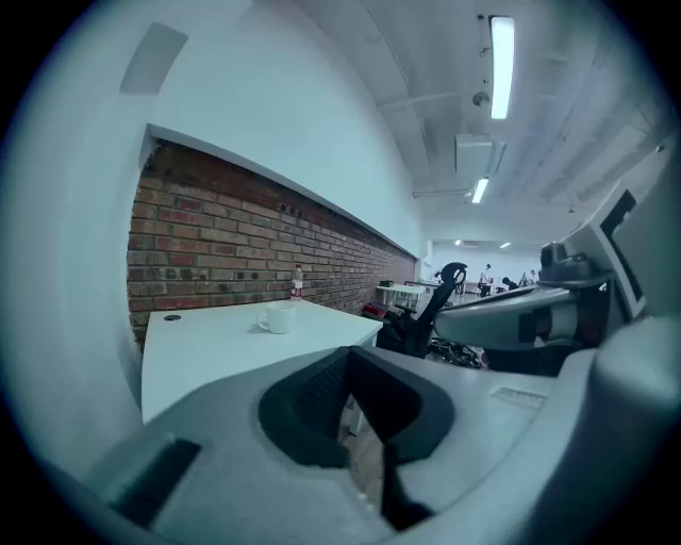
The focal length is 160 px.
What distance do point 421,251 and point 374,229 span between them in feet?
11.11

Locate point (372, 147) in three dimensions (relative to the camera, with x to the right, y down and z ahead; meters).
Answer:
(0.319, -1.381, 1.520)

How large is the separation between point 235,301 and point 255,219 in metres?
0.44

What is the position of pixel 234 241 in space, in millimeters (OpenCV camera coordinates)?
(-537, -148, 693)

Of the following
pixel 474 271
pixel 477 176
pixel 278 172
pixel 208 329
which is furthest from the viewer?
pixel 474 271

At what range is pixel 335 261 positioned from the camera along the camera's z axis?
4.558ft

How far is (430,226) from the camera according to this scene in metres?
4.30

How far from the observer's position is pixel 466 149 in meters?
1.61

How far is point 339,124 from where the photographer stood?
1.02 meters

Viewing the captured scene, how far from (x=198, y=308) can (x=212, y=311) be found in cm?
7.4

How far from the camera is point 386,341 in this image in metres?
1.23

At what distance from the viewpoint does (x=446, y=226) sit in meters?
4.04

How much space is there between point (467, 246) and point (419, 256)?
1779 mm

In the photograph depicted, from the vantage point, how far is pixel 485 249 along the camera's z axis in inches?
158.37

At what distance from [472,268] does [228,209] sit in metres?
5.79

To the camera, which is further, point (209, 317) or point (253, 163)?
point (253, 163)

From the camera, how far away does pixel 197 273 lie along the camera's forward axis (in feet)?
1.83

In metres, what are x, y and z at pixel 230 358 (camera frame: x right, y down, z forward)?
(-0.283, 0.217, 0.322)

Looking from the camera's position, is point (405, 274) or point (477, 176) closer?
point (477, 176)

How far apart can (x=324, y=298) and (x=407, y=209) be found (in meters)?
2.47

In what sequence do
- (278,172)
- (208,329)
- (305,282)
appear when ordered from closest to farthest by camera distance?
1. (208,329)
2. (278,172)
3. (305,282)

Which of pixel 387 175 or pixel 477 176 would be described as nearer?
pixel 387 175

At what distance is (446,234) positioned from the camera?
4070mm
